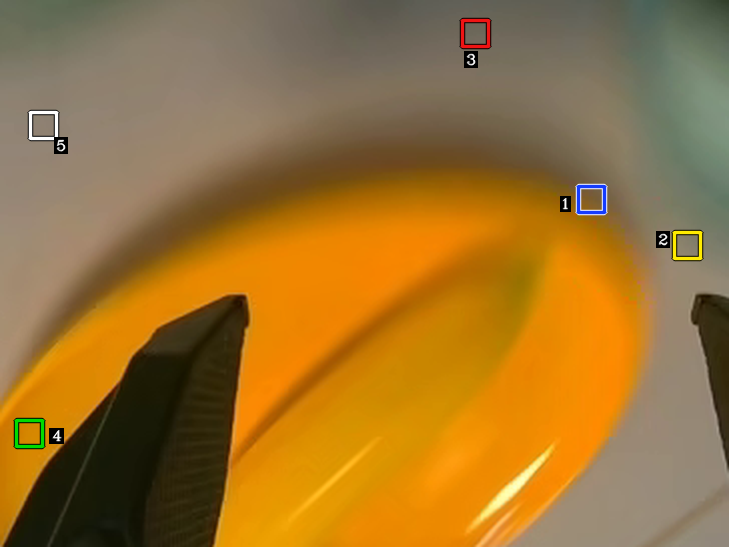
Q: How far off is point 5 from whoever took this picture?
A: 16.4 cm
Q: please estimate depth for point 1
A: 21.9 cm
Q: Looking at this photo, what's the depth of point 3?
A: 17.9 cm
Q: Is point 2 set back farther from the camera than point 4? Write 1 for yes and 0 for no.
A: 1
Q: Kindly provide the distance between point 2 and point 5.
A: 18.7 cm
